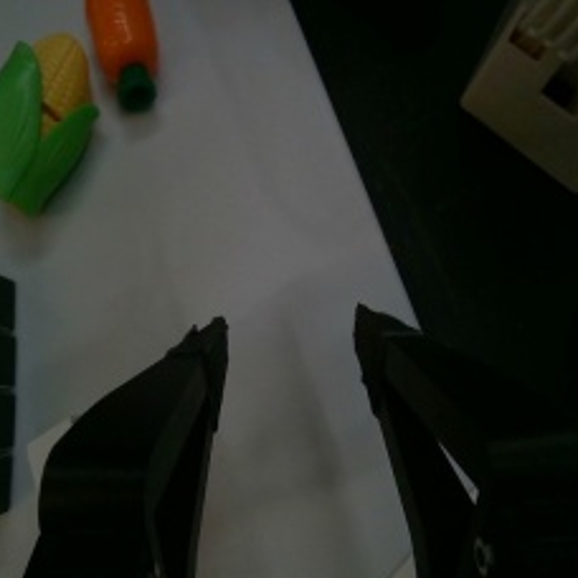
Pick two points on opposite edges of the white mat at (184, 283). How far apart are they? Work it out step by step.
Actual span ≈ 21.0 cm
Edge pixels: (16, 283), (399, 283)
Span in pixels = 399 − 16 = 383 px
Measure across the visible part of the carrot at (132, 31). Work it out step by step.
Actual span ≈ 3.2 cm
Edge pixels: (95, 41), (154, 26)
Span in pixels = √((154 − 95)² + (41 − 26)²) = 61 px
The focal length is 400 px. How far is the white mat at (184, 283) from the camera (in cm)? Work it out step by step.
Depth = focal length × actual span / span in pixels = 400 × 21.0 / 383 = 21.9 cm
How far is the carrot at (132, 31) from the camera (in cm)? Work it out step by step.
Depth = focal length × actual span / span in pixels = 400 × 3.2 / 61 = 21.0 cm
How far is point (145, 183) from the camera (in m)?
0.228
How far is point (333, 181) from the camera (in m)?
0.225
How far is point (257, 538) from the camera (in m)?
0.190
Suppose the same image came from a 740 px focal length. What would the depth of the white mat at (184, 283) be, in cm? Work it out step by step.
Depth = focal length × actual span / span in pixels = 740 × 21.0 / 383 = 40.6 cm
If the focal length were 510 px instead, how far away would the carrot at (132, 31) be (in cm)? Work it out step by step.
Depth = focal length × actual span / span in pixels = 510 × 3.2 / 61 = 26.8 cm
